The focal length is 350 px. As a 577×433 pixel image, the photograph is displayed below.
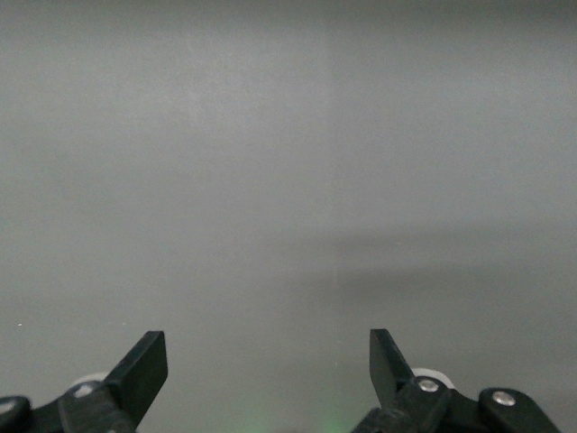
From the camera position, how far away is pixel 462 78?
0.536 meters

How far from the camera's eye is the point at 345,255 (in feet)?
1.948

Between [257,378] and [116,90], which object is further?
[257,378]

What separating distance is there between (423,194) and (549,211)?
0.705ft

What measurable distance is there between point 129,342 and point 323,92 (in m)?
0.549

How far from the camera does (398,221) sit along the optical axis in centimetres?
58.2

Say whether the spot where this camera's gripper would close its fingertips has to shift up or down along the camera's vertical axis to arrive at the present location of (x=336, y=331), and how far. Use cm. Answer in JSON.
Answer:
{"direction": "down", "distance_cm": 13.6}

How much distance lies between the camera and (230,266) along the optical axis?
0.599 m

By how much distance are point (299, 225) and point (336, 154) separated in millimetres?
129

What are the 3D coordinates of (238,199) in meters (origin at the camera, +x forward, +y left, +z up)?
(0.576, 0.087, 0.034)

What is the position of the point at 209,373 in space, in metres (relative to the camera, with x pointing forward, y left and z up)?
(0.640, 0.150, -0.281)

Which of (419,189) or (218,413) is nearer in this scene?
(419,189)

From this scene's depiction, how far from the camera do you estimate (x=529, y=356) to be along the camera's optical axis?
0.629m

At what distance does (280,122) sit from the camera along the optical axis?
551 mm

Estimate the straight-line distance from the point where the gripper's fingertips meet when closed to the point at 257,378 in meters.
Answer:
0.532

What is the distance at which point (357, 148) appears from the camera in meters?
0.558

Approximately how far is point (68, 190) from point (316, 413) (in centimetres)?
59.3

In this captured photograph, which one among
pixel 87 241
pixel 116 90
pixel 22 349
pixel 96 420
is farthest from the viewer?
pixel 22 349

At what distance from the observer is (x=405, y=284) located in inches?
23.75

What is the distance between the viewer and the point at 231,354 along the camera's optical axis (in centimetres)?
63.2

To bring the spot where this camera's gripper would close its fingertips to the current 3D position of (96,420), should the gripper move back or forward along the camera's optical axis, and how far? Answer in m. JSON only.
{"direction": "back", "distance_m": 0.073}

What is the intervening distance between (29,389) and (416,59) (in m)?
0.891

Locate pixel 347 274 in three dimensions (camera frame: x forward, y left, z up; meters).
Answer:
(0.600, -0.096, -0.093)

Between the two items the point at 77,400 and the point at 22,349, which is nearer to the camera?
the point at 77,400

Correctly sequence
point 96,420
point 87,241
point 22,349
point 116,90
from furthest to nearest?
point 22,349, point 87,241, point 116,90, point 96,420

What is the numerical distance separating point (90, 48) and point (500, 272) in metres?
0.760

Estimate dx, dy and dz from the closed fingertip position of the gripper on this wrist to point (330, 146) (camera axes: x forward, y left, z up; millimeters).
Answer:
(394, -73, 180)
